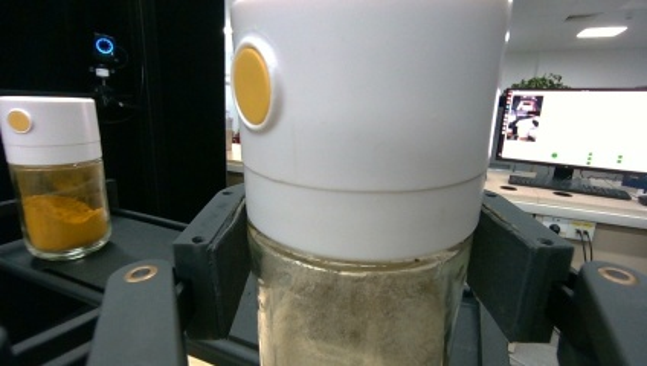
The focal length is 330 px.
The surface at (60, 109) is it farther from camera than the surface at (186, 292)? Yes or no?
yes
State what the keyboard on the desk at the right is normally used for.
typing on a computer
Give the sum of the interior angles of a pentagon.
540 degrees
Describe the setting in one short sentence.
It is an indoor office or lab with a computer on a desk in the background.
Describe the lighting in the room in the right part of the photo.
bright, with a ceiling light on
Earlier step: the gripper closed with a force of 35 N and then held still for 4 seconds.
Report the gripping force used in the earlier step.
35 N
